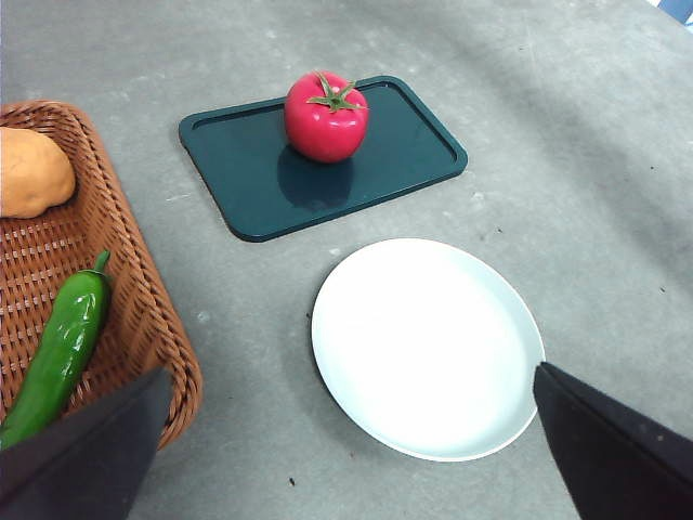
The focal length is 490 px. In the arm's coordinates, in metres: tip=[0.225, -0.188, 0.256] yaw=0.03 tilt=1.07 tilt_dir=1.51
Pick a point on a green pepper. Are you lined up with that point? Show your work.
Green pepper: at (59, 341)
Where the gripper would land if lowered vertically: below the image
Offset right in the image ≈ -0.157 m
Offset up in the image ≈ 0.103 m
Image right, in the arm's axes = (cos(yaw), sin(yaw)) = (cos(0.03), sin(0.03)) = (1.000, 0.030)
Image up, in the arm's axes = (-sin(yaw), cos(yaw)) = (-0.030, 1.000)
Move = offset right × image right + offset up × image up = -0.157 × (1.000, 0.030) + 0.103 × (-0.030, 1.000) = (-0.160, 0.098) m
Target = tip + move = (0.225, -0.188) + (-0.160, 0.098) = (0.065, -0.090) m
Length of the move = √((-0.160)² + 0.098²) = 0.188 m
Lined up (within 0.02 m)? 0.188 ≥ 0.02, so no
